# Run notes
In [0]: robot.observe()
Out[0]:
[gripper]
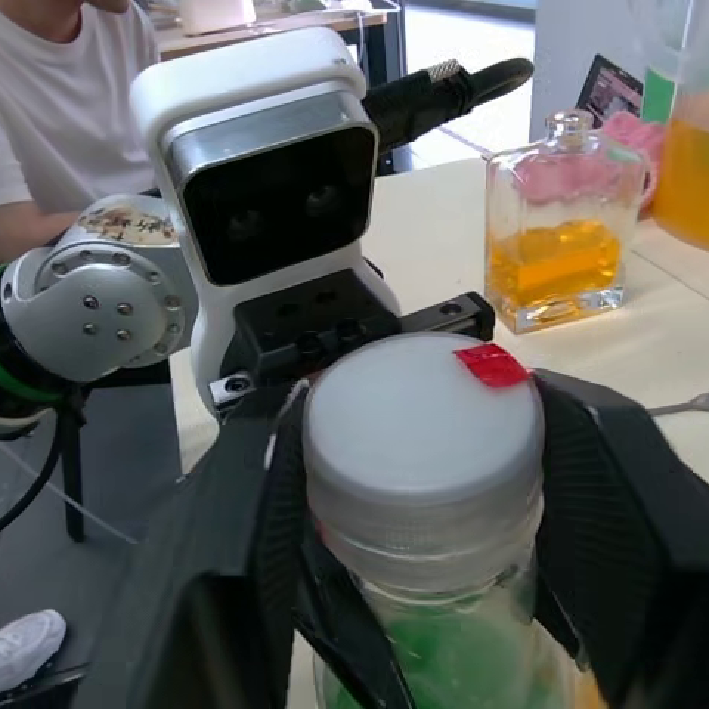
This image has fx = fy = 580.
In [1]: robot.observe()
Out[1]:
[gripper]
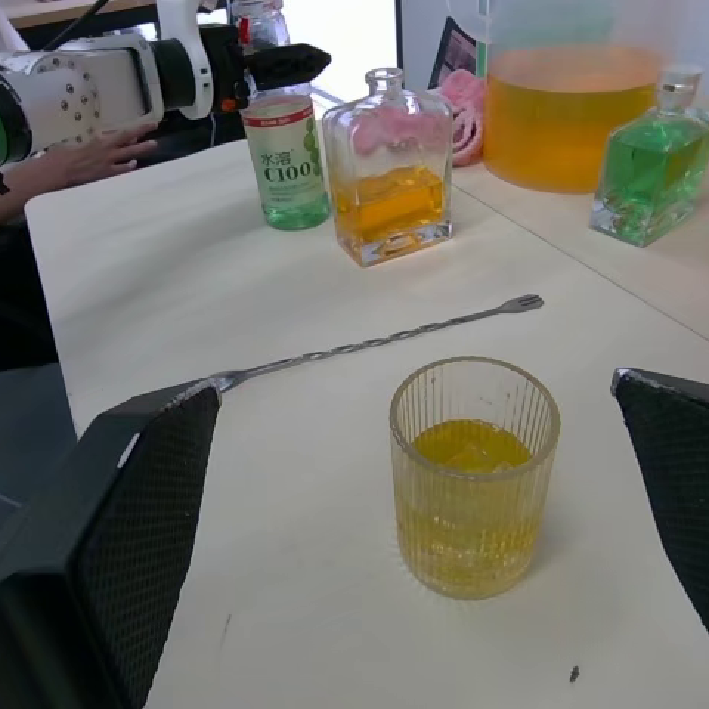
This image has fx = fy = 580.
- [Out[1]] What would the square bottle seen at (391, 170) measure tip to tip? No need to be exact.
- 15cm end to end.
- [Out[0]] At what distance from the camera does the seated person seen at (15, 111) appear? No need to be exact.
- It's roughly 82cm from the lens.
